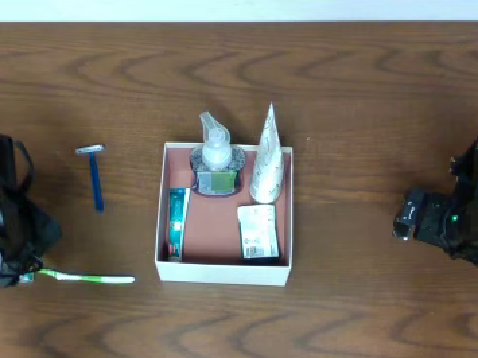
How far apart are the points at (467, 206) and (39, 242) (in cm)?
51.4
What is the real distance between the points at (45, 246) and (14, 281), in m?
0.062
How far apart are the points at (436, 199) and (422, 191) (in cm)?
2.6
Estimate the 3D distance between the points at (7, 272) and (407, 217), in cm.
50.6
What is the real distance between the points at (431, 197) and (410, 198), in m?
0.028
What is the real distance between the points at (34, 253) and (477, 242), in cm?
51.9
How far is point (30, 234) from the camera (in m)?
0.711
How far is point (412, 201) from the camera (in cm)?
79.6
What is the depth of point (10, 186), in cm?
65.3
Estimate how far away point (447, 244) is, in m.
0.775
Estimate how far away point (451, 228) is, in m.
0.744
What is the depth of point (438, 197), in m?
0.778
